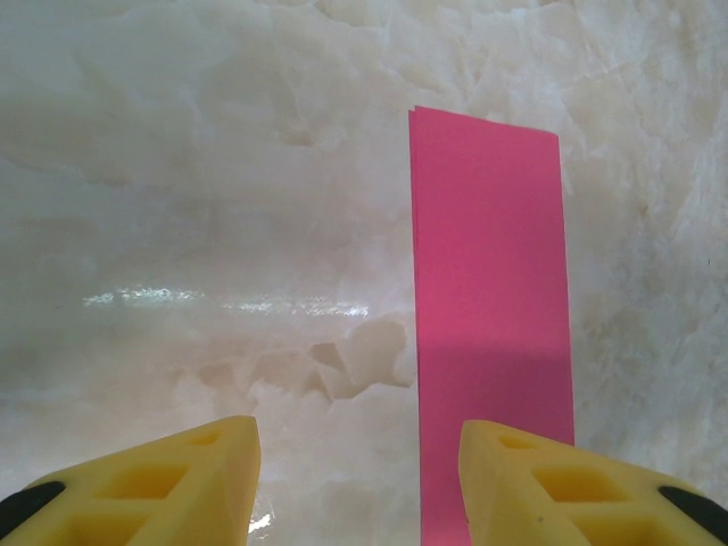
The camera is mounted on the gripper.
Q1. The gripper tips — how far from the pink paper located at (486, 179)? Measure in cm. Number only.
A1. 13.4

